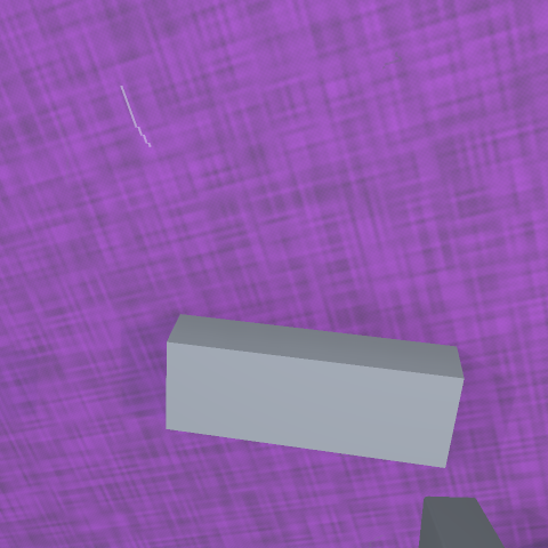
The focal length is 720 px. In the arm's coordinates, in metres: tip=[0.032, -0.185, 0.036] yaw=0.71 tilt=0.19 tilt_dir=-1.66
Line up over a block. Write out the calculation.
Block: at (313, 389)
Going straight down, the gripper lands at: (267, 269)
Offset right in the image ≈ 0.020 m
Offset up in the image ≈ -0.034 m
Image right, in the arm's axes = (cos(yaw), sin(yaw)) = (cos(0.71), sin(0.71)) = (0.758, 0.652)
Image up, in the arm's axes = (-sin(yaw), cos(yaw)) = (-0.652, 0.758)
Move = offset right × image right + offset up × image up = 0.020 × (0.758, 0.652) + (-0.034) × (-0.652, 0.758) = (0.037, -0.013) m
New position = tip + move = (0.032, -0.185) + (0.037, -0.013) = (0.069, -0.198) m
Length of the move = √(0.037² + (-0.013)²) = 0.039 m
Lined up already (within 0.02 m)? 0.039 ≥ 0.02, so no
